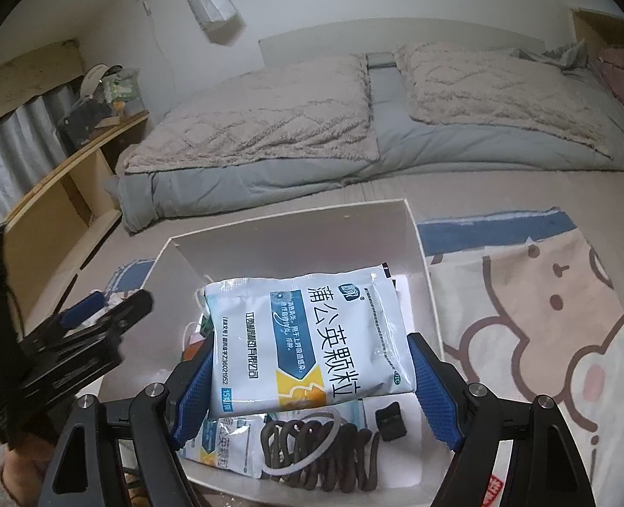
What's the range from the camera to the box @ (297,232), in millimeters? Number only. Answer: 303
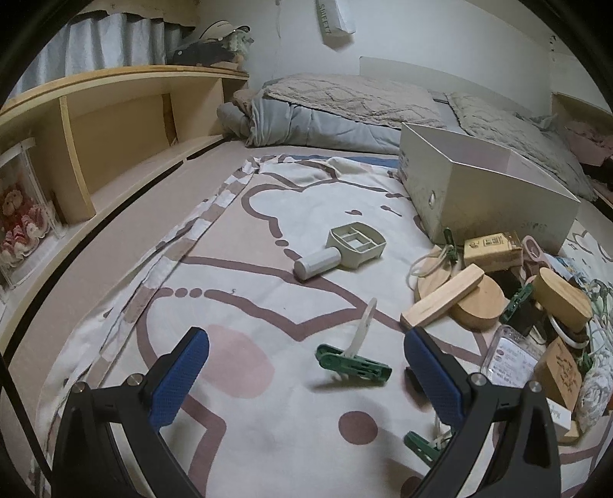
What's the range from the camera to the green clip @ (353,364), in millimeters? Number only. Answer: 131
